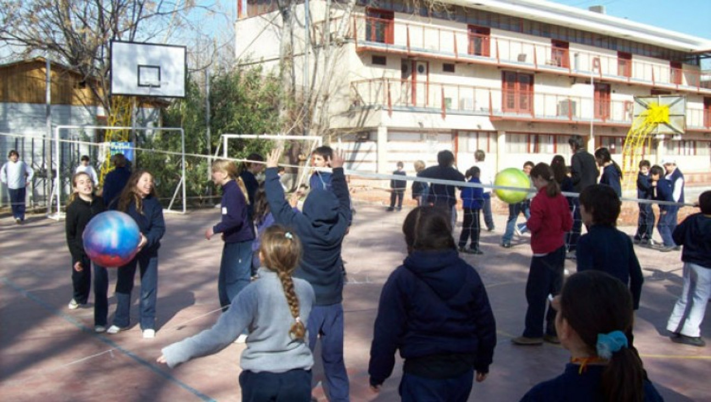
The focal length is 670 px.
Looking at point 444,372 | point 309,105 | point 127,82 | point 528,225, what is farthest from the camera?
point 309,105

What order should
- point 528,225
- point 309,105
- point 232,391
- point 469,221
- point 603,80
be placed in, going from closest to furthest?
point 232,391 → point 528,225 → point 469,221 → point 309,105 → point 603,80

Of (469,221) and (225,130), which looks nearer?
(469,221)

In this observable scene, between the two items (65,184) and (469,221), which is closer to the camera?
(469,221)

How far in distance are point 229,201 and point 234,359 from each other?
158cm

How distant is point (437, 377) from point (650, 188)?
12292 mm

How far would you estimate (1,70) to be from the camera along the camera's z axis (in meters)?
21.0

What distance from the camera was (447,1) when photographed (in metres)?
32.2

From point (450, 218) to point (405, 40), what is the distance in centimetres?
2896

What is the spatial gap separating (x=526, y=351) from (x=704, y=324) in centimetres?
267

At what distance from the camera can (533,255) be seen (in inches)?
264

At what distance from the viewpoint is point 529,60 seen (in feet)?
124

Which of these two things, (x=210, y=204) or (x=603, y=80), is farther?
(x=603, y=80)

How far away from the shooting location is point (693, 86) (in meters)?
50.4

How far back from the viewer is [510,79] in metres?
37.5

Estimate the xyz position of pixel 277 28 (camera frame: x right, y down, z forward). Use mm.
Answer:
(-3698, -8190, 31797)

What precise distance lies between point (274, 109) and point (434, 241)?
23.2 metres

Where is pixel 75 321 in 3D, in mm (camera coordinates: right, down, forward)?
(-3201, 1378, 7664)

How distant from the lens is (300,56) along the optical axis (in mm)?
30797

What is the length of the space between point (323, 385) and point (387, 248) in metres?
8.11

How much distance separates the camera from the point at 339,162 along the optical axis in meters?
5.21

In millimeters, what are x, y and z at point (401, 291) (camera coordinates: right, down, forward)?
(238, 469, 3463)

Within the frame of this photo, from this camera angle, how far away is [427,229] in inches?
139
